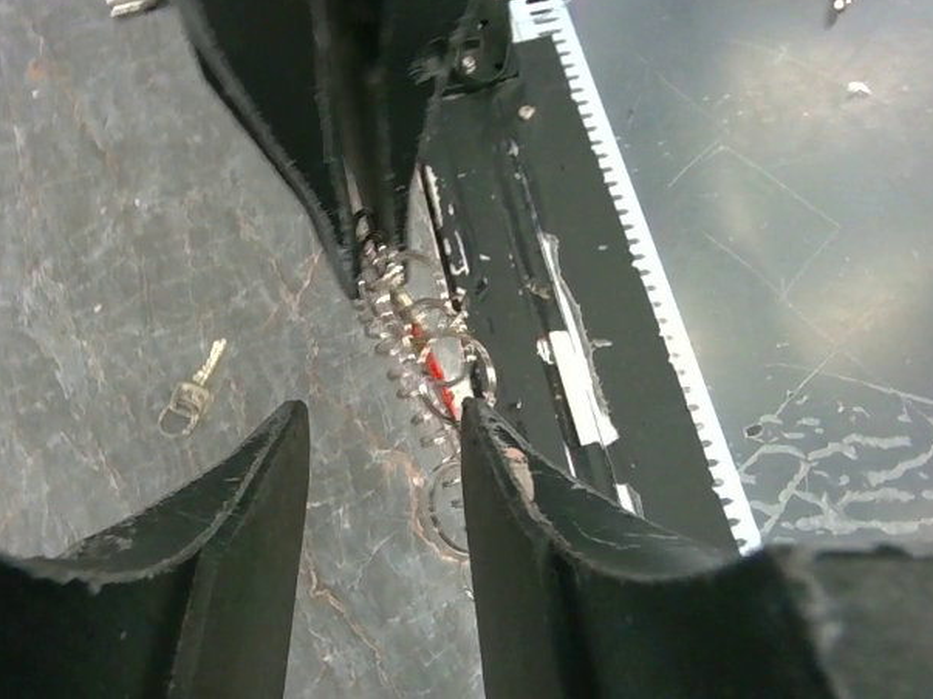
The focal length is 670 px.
- the key at pixel <191, 398> L-R distance from jaws: left 119 mm
